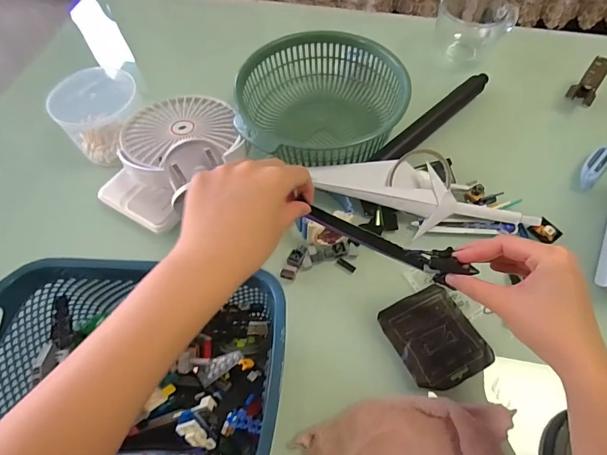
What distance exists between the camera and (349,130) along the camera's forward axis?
23.64 inches

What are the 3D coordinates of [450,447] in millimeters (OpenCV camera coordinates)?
(137, 205, 350)

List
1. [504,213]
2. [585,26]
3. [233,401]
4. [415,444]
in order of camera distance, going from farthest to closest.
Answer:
[585,26], [504,213], [415,444], [233,401]

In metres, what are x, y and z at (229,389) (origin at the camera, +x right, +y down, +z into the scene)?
(-0.061, 0.137, 0.331)

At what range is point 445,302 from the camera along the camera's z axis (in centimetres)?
42.1

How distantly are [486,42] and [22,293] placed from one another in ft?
2.332

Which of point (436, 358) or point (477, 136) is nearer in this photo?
point (436, 358)

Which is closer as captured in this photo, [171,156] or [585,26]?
[171,156]

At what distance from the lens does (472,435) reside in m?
0.339

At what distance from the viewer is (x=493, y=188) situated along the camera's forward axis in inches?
27.00

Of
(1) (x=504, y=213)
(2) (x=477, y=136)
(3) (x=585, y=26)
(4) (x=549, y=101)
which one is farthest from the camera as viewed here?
(3) (x=585, y=26)

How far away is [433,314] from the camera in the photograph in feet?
1.350

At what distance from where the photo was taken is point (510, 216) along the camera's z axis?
0.458m

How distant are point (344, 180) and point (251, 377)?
26.3cm

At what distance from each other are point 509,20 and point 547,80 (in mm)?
119

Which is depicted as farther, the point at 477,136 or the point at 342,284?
the point at 477,136

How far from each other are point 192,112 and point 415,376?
420mm

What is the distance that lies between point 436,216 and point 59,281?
401 millimetres

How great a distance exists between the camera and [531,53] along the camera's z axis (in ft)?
1.940

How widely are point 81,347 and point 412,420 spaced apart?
0.941ft

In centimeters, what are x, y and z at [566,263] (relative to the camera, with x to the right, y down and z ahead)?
(18.7, 2.6, 26.1)

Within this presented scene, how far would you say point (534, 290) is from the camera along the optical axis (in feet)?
0.889

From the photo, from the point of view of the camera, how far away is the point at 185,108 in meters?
0.522
